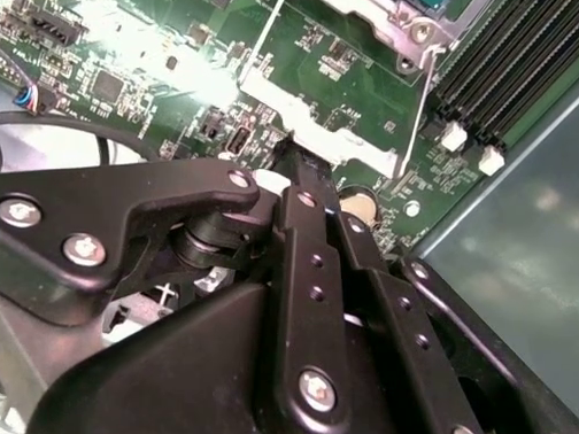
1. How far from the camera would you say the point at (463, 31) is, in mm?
Its depth is about 177 mm.
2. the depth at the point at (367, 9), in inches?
Around 6.6 in.
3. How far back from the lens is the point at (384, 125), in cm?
19.9 cm.
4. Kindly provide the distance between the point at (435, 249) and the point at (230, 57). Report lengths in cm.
Estimated: 13.1 cm.
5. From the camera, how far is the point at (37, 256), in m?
0.066 m, roughly.
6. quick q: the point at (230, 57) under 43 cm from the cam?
yes
